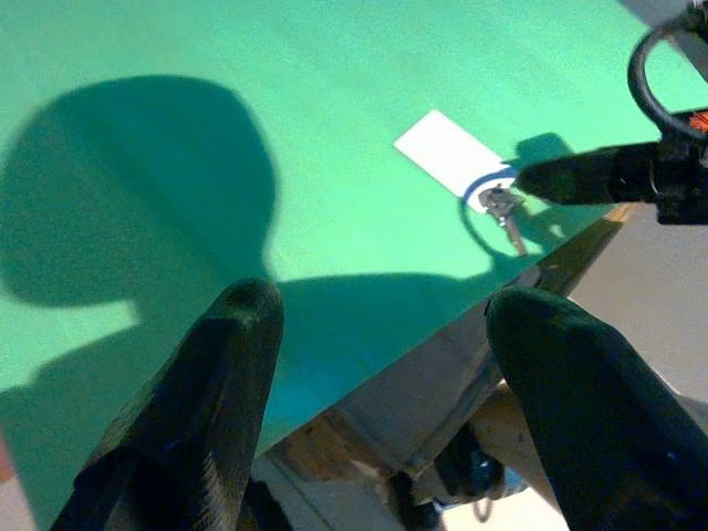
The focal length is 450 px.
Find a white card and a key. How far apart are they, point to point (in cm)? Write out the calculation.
White card: at (456, 159), depth: about 31.6 cm
Key: at (498, 199), depth: about 31.0 cm
Difference across the image: about 4.0 cm
Depth difference = 31.6 - 31.0 = 0.6 cm
Straight-line distance = sqrt(difference across the image^2 + depth difference^2) = sqrt(4.0^2 + 0.6^2) = 4.0 cm
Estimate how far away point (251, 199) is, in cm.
27.0
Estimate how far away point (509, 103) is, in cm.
35.0
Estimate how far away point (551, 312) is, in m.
0.083
